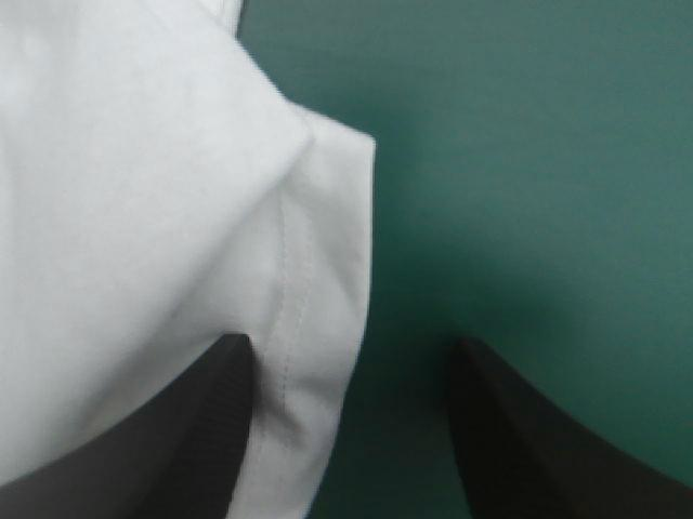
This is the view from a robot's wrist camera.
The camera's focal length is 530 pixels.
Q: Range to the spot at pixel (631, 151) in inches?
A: 4.5 inches
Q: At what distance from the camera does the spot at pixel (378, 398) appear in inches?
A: 4.9 inches
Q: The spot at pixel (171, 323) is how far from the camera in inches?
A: 4.8 inches
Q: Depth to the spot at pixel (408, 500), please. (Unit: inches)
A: 5.1 inches
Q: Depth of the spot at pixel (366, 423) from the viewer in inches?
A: 5.0 inches
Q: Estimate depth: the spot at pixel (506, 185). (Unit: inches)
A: 4.6 inches
